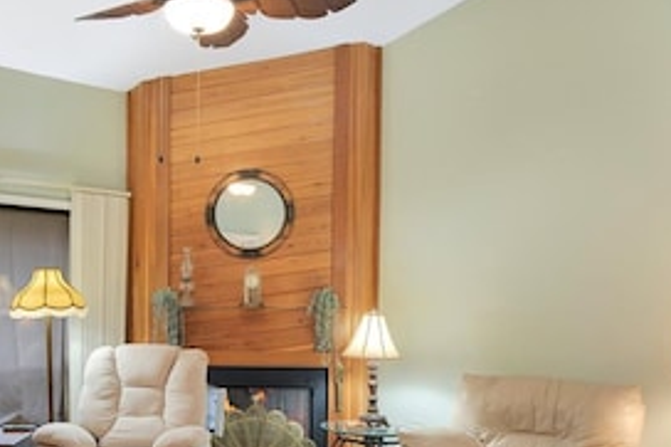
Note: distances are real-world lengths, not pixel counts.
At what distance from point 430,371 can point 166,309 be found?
77.5 inches

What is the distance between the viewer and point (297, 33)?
520cm

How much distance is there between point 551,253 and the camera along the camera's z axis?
181 inches

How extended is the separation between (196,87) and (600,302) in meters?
3.23

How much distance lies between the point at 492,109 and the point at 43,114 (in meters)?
3.15

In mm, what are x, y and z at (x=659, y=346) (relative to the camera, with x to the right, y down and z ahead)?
(1677, 692, 4165)

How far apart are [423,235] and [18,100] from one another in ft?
10.0

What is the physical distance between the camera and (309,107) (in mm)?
5420

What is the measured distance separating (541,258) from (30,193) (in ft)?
11.4

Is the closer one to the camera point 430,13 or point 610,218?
point 610,218

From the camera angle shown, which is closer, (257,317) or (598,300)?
(598,300)

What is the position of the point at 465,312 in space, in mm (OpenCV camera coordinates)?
(808, 609, 4896)

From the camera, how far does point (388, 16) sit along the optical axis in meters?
5.14

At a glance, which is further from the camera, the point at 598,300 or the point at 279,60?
the point at 279,60

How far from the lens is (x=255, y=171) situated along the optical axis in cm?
543

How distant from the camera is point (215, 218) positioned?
545 cm

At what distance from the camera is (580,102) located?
4.60 m

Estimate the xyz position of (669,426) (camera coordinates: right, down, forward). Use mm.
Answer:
(1718, 1100, 4079)

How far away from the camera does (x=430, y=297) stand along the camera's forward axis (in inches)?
199

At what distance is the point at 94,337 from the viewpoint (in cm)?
517

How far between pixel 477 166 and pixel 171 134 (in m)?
2.30
